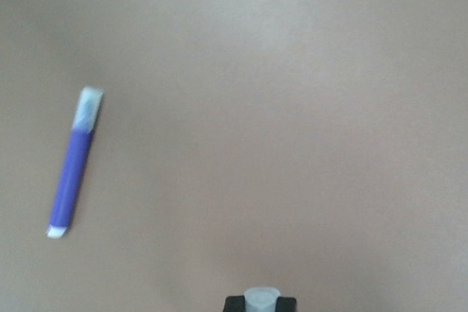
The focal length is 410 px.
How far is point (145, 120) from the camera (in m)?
0.355
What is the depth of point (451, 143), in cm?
33.9
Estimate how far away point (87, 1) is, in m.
0.350
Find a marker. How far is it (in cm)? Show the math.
Location: (90, 96)
Opposite edges: (56, 238), (92, 88)
Apparent span = √((92 − 56)² + (238 − 88)²) = 154 px
Real span ≈ 13.6 cm
Depth = focal length × real span ÷ apparent span = 410 × 13.6 ÷ 154 = 36.2 cm
